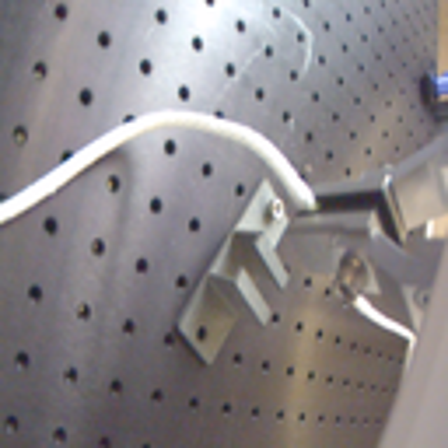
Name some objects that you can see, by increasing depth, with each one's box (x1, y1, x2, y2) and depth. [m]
metal bracket: [178, 182, 290, 364]; 0.192 m
blue and black object: [420, 74, 448, 119]; 0.361 m

